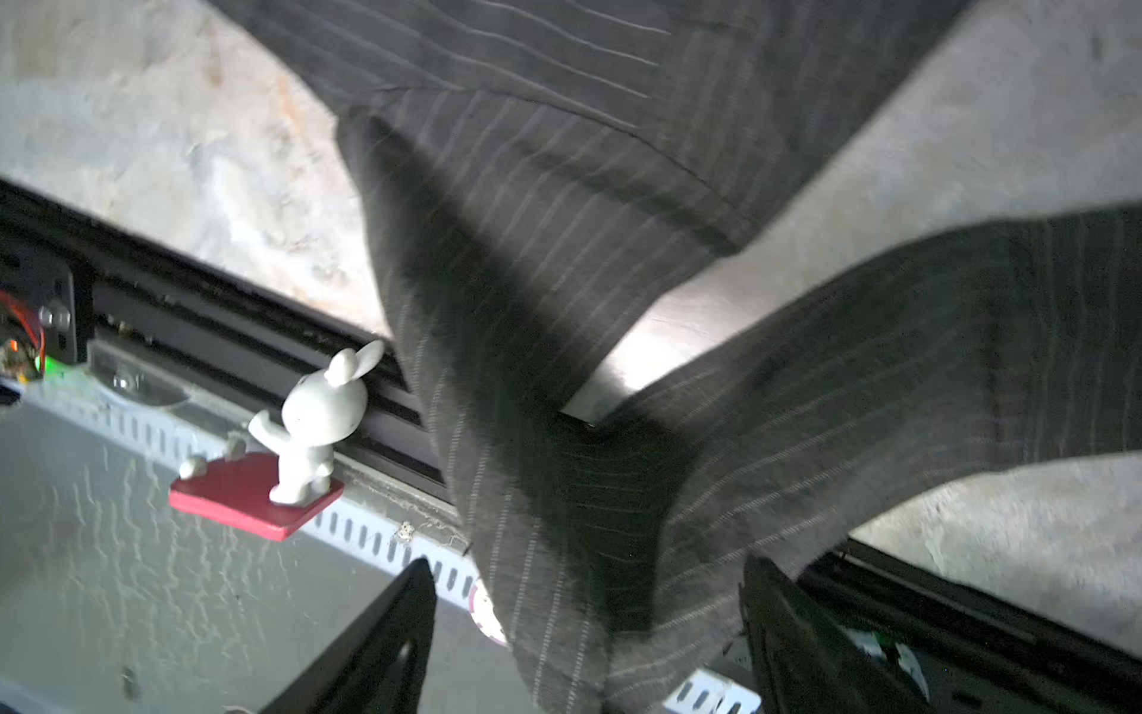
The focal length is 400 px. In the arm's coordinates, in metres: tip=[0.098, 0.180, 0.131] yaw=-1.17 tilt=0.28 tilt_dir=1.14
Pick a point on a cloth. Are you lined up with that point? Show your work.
Cloth: at (577, 144)
Going straight down, the gripper lands at: (624, 387)
Offset right in the picture ≈ -0.024 m
Offset up in the picture ≈ 0.110 m
Picture right, in the arm's axes = (cos(yaw), sin(yaw)) = (cos(-1.17), sin(-1.17)) = (0.390, -0.921)
Picture up, in the arm's axes = (-sin(yaw), cos(yaw)) = (0.921, 0.390)
Move = offset right * picture right + offset up * picture up = -0.024 * (0.390, -0.921) + 0.110 * (0.921, 0.390) = (0.092, 0.065) m
New position = tip + move = (0.098, 0.180) + (0.092, 0.065) = (0.190, 0.245) m
Distance to move = sqrt(0.092^2 + 0.065^2) = 0.113 m
Lined up (within 0.02 m)? 0.113 >= 0.02, so no
